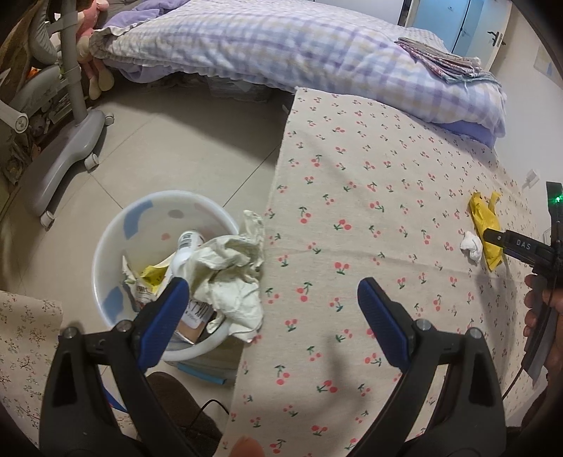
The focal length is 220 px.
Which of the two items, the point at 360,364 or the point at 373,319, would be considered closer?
the point at 373,319

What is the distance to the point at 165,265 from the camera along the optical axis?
26.9cm

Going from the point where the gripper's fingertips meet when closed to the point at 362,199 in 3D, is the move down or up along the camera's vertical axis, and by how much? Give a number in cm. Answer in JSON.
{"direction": "up", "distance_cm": 5.9}

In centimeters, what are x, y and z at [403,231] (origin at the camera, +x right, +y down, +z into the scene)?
(14.2, 1.1, 20.7)

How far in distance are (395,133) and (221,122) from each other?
25.64 inches

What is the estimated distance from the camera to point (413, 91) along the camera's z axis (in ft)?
0.931

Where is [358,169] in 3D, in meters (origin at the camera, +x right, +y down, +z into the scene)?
(0.105, -0.063, 0.246)

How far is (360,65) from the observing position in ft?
1.092

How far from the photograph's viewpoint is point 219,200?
0.592 m

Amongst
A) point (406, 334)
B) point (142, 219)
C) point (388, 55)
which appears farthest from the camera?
point (388, 55)

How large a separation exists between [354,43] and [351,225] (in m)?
0.413

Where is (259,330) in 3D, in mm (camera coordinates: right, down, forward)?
(-11, 94, 170)

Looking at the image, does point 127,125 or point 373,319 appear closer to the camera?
point 373,319

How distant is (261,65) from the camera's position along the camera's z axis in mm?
427

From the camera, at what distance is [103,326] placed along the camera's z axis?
0.395m

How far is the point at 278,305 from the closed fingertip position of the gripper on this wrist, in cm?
6.3

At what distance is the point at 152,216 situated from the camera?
0.812 feet

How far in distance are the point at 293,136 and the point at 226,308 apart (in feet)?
0.751

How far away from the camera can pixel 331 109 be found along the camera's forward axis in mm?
314

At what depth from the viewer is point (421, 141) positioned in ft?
0.949

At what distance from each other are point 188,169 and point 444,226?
2.195 ft

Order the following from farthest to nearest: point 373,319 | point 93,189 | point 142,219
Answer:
point 93,189, point 142,219, point 373,319

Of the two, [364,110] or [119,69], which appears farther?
[119,69]

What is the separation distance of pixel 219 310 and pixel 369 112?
0.365 m

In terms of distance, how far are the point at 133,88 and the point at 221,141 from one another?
2.930 ft

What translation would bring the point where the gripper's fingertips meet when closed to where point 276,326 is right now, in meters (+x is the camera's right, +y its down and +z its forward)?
(0.003, 0.056, 0.040)

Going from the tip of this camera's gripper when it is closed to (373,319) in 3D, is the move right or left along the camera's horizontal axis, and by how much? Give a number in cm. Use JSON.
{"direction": "right", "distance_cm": 4.8}
